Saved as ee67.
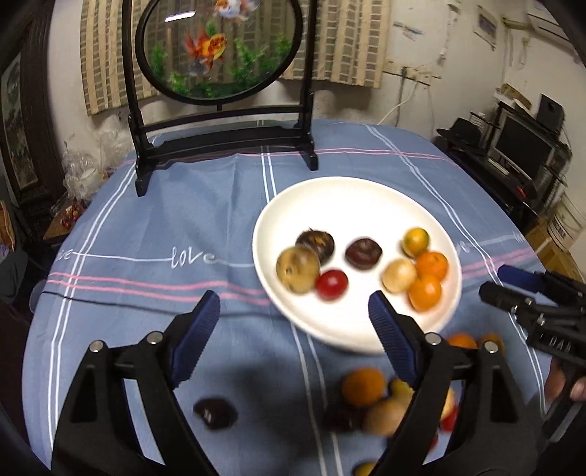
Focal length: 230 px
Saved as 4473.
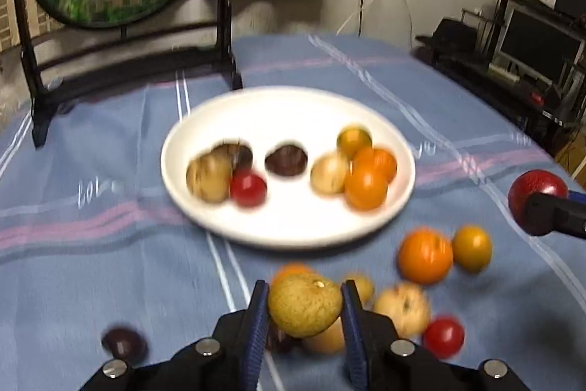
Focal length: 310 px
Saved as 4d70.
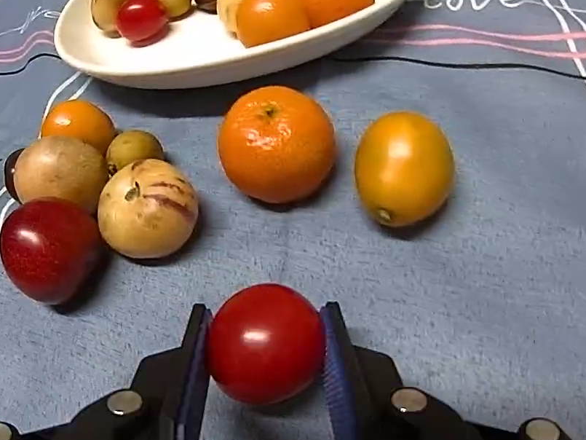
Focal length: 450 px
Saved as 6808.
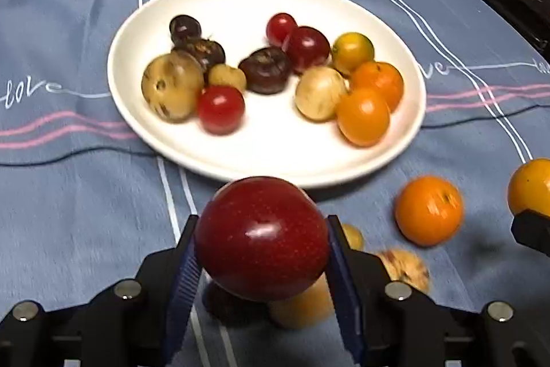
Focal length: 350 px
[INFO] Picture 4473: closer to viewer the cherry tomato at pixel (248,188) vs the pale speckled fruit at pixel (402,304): the pale speckled fruit
